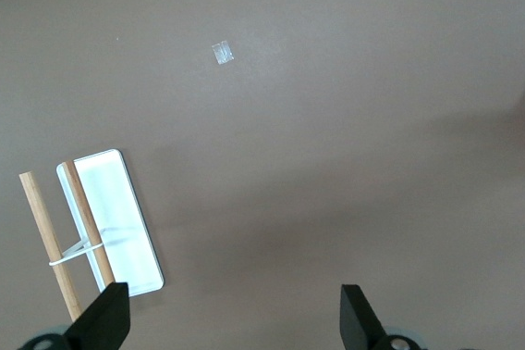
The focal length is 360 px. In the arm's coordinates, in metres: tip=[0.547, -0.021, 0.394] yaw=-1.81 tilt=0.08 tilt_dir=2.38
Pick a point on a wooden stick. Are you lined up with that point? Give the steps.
Wooden stick: pixel (29, 183)
Where the gripper would land: (262, 155)
Offset right in the picture: about -0.249 m
Offset up in the picture: about 0.002 m
Picture right, in the arm's axes = (cos(yaw), sin(yaw)) = (cos(-1.81), sin(-1.81)) = (-0.237, -0.972)
Picture up, in the arm's axes = (-sin(yaw), cos(yaw)) = (0.972, -0.237)
Move = offset right * picture right + offset up * picture up = -0.249 * (-0.237, -0.972) + 0.002 * (0.972, -0.237) = (0.061, 0.242) m
New position = tip + move = (0.547, -0.021) + (0.061, 0.242) = (0.608, 0.221) m
Length of the move = sqrt(0.061^2 + 0.242^2) = 0.250 m
Lined up (within 0.02 m)? 0.250 >= 0.02, so no
